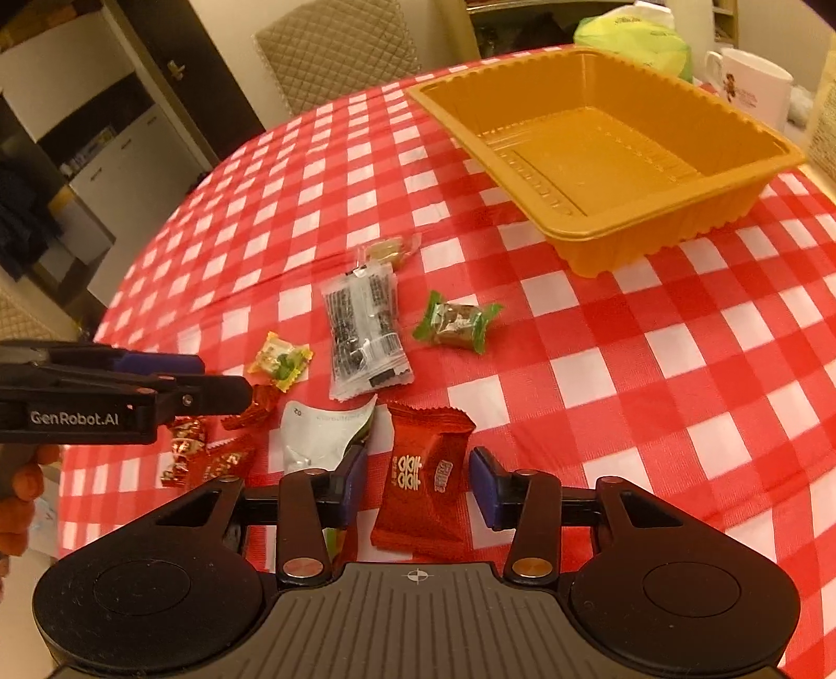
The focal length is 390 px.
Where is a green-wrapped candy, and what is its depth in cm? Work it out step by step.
Position in the image: (457, 324)
Opposite edges: (452, 347), (460, 303)
Size in pixels = √((460 − 452)² + (347 − 303)²) = 45 px
Real size ≈ 2.5 cm
Distance = focal length × real size ÷ size in pixels = 390 × 2.5 ÷ 45 = 21.7 cm
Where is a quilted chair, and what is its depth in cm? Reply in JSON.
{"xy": [340, 50], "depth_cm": 85.2}
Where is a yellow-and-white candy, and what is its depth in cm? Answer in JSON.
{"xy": [279, 362], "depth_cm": 23.4}
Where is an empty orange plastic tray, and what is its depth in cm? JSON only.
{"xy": [575, 241], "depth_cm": 14.5}
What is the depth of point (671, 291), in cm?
19.0
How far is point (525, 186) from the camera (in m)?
0.17
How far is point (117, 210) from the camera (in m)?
1.69
